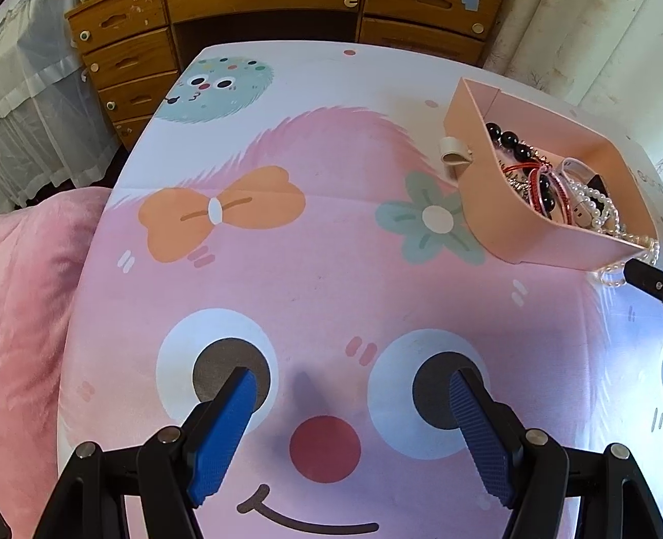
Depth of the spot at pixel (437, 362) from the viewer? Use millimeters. Approx. 151 mm.
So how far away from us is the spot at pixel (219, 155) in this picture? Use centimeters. Approx. 20.4 cm.
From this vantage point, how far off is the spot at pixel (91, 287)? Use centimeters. Approx. 15.9 cm.
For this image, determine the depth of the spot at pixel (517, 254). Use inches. Approx. 6.6 in.
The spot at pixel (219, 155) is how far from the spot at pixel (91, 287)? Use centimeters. Approx. 12.4 cm.
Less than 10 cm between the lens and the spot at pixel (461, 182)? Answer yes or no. No.
